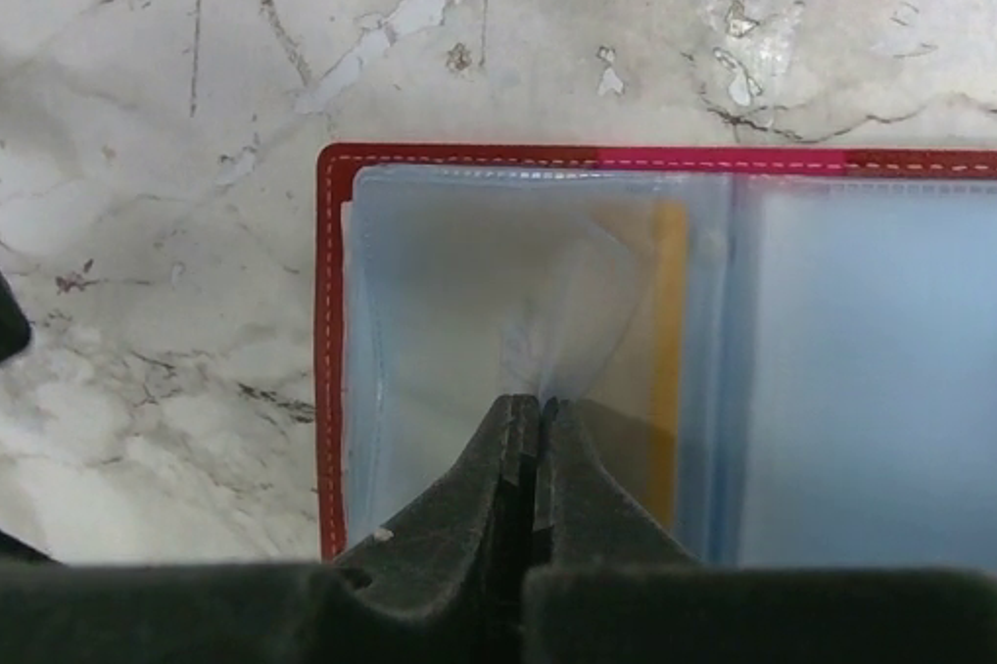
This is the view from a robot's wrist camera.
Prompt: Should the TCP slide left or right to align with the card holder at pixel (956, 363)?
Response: Right

